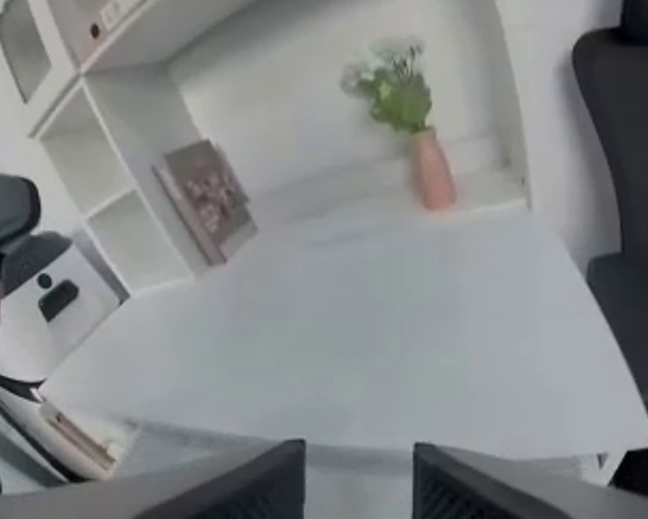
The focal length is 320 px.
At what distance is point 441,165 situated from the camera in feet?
1.67

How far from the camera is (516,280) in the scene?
1.050ft

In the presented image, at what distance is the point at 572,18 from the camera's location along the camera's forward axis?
0.42 m

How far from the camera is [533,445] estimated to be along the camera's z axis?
169 millimetres

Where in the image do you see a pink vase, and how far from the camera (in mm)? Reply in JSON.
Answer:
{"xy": [428, 169], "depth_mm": 516}

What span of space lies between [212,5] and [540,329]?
0.76 metres

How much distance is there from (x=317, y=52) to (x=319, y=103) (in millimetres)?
110

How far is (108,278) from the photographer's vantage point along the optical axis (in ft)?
4.10

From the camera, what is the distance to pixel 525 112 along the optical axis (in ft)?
1.22

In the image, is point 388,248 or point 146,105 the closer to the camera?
point 388,248

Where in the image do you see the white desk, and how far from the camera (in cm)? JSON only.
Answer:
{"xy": [366, 327], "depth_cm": 35.6}

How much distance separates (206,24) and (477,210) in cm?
69.1

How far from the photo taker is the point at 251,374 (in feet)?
1.20

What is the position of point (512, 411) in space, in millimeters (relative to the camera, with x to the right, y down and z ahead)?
(138, 111, 198)

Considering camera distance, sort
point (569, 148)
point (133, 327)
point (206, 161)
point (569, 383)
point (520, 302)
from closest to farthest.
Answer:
1. point (569, 383)
2. point (520, 302)
3. point (569, 148)
4. point (133, 327)
5. point (206, 161)

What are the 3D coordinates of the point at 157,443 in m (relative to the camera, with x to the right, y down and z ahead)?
(-0.254, 0.266, 0.413)

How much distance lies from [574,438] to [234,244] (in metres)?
0.77

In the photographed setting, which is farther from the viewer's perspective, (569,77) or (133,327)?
(133,327)

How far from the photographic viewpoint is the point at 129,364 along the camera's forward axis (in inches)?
20.72
